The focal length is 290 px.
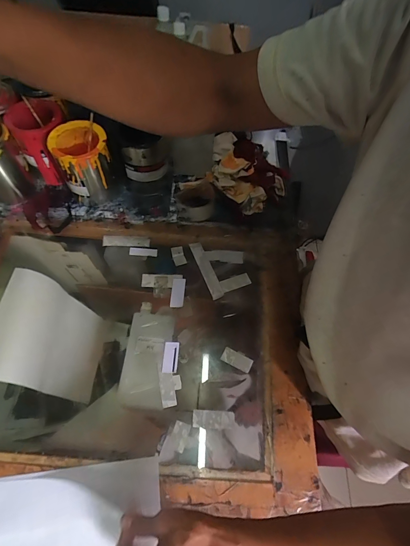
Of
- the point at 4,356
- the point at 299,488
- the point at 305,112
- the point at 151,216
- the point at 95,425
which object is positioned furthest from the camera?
the point at 95,425

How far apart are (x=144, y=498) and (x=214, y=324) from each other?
11.53 inches

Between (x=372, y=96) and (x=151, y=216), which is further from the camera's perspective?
(x=151, y=216)

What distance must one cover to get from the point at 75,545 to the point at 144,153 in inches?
25.53

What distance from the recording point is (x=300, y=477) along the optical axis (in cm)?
46.0

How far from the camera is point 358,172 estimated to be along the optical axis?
288 millimetres

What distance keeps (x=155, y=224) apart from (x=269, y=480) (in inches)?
20.57

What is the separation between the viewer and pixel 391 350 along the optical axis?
0.902ft

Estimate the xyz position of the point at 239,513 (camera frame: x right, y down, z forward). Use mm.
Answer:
(51, 357, 436)

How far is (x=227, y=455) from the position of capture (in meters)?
0.788

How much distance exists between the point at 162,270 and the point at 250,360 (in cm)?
48.9

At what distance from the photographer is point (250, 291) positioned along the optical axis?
1.985 feet

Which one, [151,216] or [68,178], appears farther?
[151,216]

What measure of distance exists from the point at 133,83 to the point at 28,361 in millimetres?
538

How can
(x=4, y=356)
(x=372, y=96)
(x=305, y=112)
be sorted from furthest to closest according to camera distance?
(x=4, y=356) > (x=305, y=112) > (x=372, y=96)

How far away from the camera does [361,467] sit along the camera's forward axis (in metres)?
0.449

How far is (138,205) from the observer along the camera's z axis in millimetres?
674

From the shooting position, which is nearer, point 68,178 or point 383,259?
point 383,259

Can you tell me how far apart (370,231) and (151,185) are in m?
0.521

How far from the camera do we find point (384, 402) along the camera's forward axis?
29.7 centimetres

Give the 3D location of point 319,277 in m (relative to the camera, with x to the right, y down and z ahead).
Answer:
(0.145, 0.005, 0.375)

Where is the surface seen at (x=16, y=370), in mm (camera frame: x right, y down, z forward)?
(-349, 181, 545)

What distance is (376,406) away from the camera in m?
0.308
